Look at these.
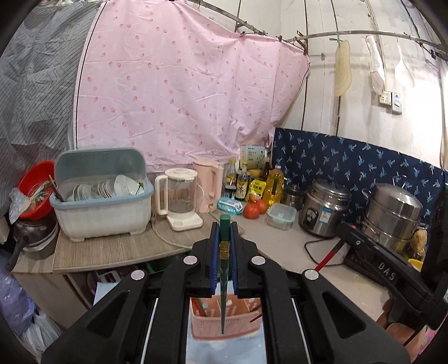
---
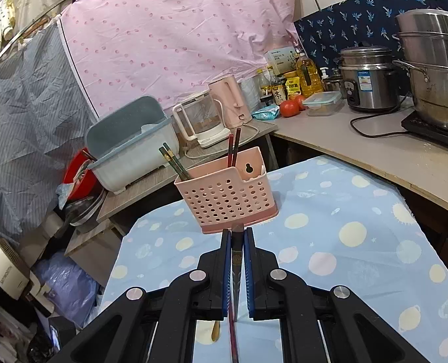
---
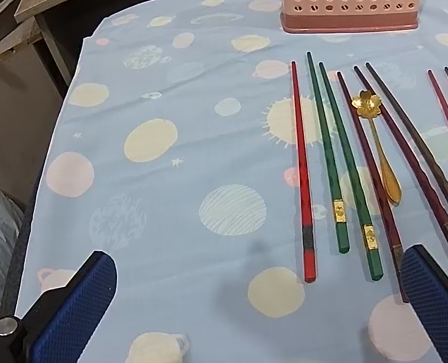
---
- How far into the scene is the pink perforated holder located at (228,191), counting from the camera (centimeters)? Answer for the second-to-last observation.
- 40.5cm.
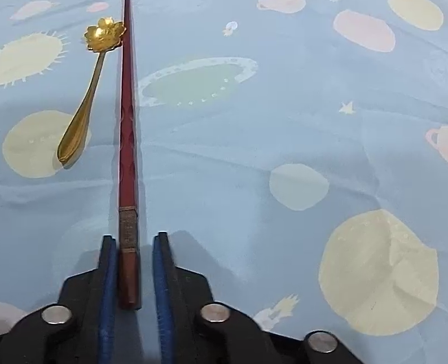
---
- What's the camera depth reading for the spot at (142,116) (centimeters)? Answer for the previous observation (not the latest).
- 33.5cm.
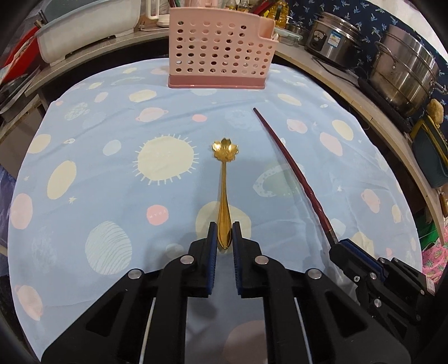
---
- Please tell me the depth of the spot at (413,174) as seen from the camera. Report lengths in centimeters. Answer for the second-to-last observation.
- 14.7cm.
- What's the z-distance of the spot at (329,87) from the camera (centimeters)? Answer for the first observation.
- 91.2cm.
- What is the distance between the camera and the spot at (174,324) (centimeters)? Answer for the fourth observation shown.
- 8.0cm.
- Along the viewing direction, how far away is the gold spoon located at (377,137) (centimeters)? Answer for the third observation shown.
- 27.3cm.
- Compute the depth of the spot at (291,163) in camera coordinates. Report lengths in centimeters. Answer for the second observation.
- 95.5cm.
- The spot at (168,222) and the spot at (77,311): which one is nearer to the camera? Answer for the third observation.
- The spot at (77,311).
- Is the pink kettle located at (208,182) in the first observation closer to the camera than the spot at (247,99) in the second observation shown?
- Yes.
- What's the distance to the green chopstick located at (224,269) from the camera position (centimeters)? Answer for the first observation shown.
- 11.2cm.
